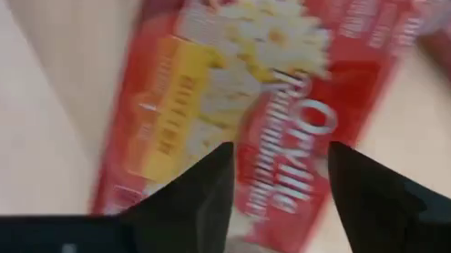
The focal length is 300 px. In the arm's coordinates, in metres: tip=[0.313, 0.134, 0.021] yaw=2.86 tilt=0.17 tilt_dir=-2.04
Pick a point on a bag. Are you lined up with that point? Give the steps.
Bag: pixel (277, 73)
Going straight down, the gripper lands at: (278, 129)
Gap right in the picture ≈ -0.003 m
Gap up in the picture ≈ 0.029 m
Picture right, in the arm's axes = (cos(yaw), sin(yaw)) = (cos(2.86), sin(2.86)) = (-0.961, 0.278)
Picture up, in the arm's axes = (-sin(yaw), cos(yaw)) = (-0.278, -0.961)
Move = gap right × picture right + gap up × picture up = -0.003 × (-0.961, 0.278) + 0.029 × (-0.278, -0.961) = (-0.005, -0.029) m
New position = tip + move = (0.313, 0.134) + (-0.005, -0.029) = (0.308, 0.105) m
Length of the move = √((-0.005)² + (-0.029)²) = 0.029 m
Lined up (within 0.02 m)? 0.029 ≥ 0.02, so no
